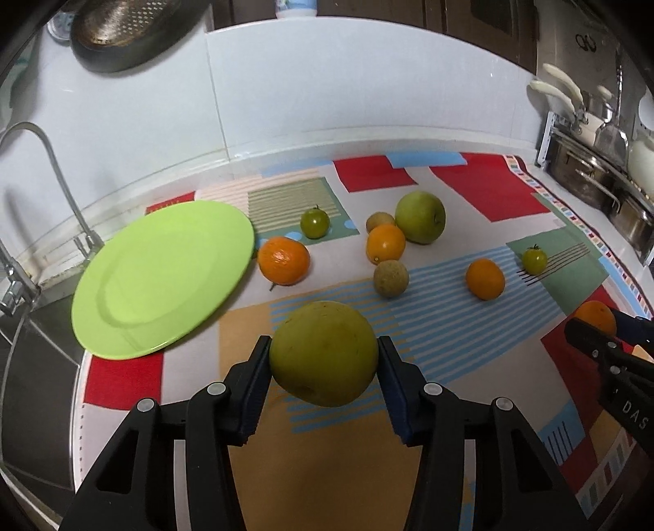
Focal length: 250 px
[request] Tell me the distance between pixel (447, 335) and pixel (216, 392).
A. 14.5 inches
B. 9.2 inches
C. 3.8 inches
D. 5.9 inches
[reply] D.
[request] Is pixel (222, 337) nearer the camera than pixel (207, 147) is?
A. Yes
B. No
[reply] A.
[request] How far is pixel (148, 121) from where the picture was taken?
A. 5.5 inches
B. 9.2 inches
[reply] B.
